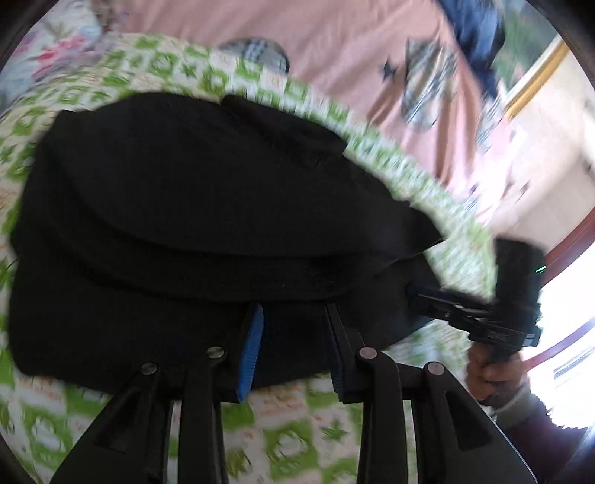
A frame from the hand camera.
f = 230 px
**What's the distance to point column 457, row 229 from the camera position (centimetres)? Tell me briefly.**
Around 51.0 cm.

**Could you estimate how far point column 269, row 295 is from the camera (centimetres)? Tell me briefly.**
About 15.3 cm from the camera.

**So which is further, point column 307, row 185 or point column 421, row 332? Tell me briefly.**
Point column 421, row 332, it's more distant.

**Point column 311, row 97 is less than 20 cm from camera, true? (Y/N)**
N

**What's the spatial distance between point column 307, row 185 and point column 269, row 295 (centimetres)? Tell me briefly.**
Just about 11.9 cm.

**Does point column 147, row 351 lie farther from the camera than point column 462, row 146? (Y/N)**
N

